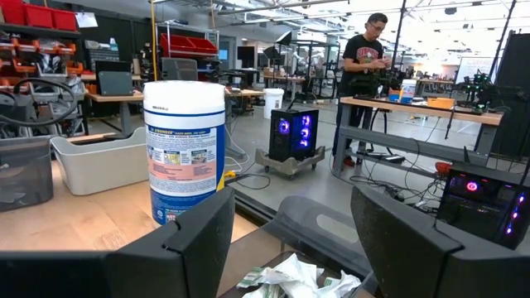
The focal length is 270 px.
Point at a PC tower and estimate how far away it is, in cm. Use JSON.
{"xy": [293, 122], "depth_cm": 234.2}
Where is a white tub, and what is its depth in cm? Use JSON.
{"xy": [102, 166], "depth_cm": 49.1}
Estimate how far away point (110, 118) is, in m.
3.83
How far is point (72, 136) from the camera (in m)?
2.48
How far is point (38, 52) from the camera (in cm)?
205.9
